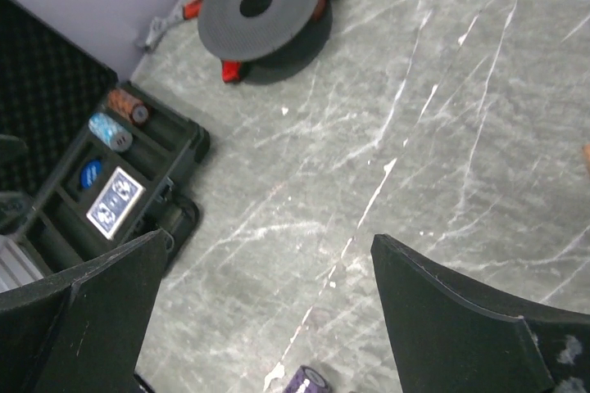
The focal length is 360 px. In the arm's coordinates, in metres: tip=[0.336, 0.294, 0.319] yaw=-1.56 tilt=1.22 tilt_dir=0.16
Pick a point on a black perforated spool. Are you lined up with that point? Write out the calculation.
Black perforated spool: pixel (242, 37)
Where the gripper would land, going straight down: (376, 287)
Offset right in the picture ~ -0.149 m
Offset up in the picture ~ 0.349 m
Picture right, in the arm's axes = (cos(yaw), sin(yaw)) = (cos(-1.56), sin(-1.56)) = (0.011, -1.000)
Picture up, in the arm's axes = (-sin(yaw), cos(yaw)) = (1.000, 0.011)
Move = offset right * picture right + offset up * picture up = -0.149 * (0.011, -1.000) + 0.349 * (1.000, 0.011) = (0.347, 0.153) m
Goal = tip + move = (0.336, 0.294) + (0.347, 0.153) = (0.683, 0.447) m
Distance to move = sqrt(0.347**2 + 0.153**2) = 0.379 m
Lined up (within 0.02 m)? 0.379 >= 0.02, so no
